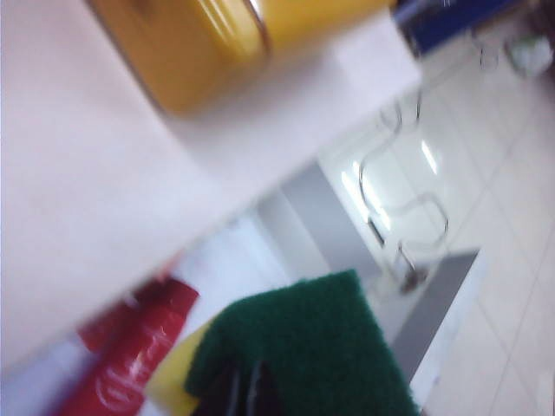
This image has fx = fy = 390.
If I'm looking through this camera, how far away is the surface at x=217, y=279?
Roughly 35.3 centimetres
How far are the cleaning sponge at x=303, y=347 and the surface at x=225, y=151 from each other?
Roughly 11.0 centimetres
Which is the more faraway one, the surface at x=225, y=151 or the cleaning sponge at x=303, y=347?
The surface at x=225, y=151
